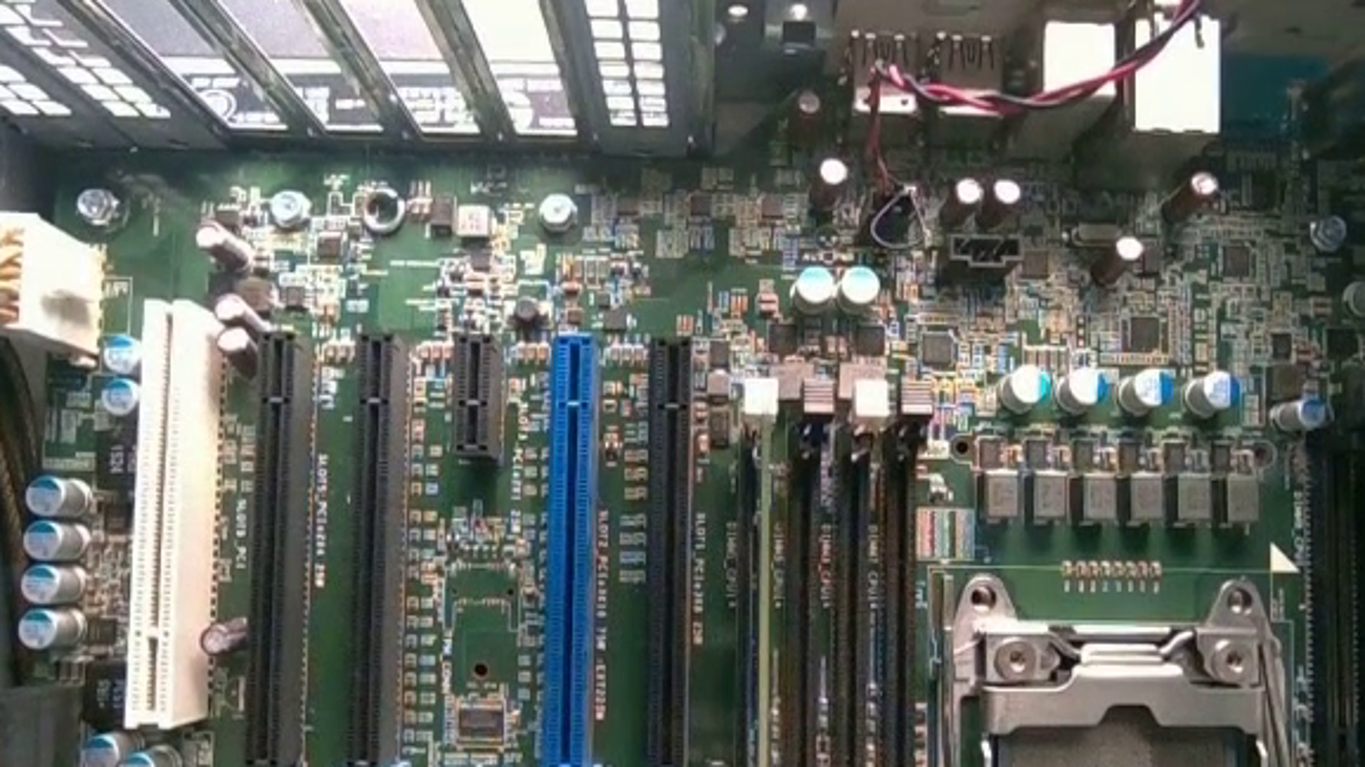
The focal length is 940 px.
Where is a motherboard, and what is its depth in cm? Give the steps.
Pixel: (568, 540)
Endpoints: (29, 614), (1306, 600)
Span in the image = sqrt((1306 - 29)^2 + (614 - 600)^2) = 1277 px
Actual span ≈ 27.2 cm
Depth = focal length * actual span / span in the image = 940 * 27.2 / 1277 = 20.0 cm
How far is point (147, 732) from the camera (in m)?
0.195
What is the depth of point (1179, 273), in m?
0.206
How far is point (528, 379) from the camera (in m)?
0.203
